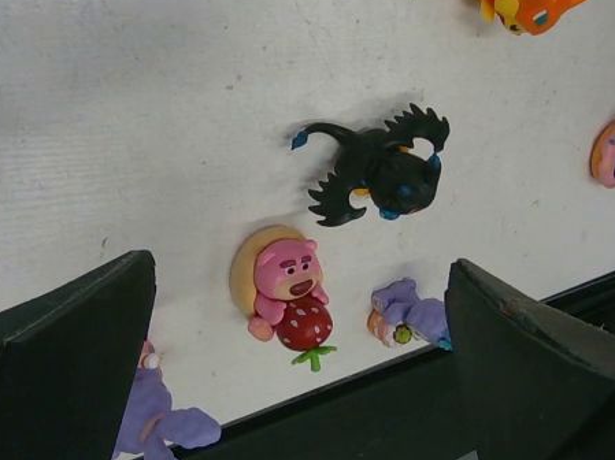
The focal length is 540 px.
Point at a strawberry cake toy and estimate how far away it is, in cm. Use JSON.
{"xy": [278, 289], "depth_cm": 28.6}
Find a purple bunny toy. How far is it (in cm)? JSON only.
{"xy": [149, 422], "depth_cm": 24.2}
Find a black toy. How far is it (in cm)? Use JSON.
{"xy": [375, 166], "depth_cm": 29.5}
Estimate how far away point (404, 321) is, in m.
0.365
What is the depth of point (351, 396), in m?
0.403
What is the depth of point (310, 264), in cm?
29.5
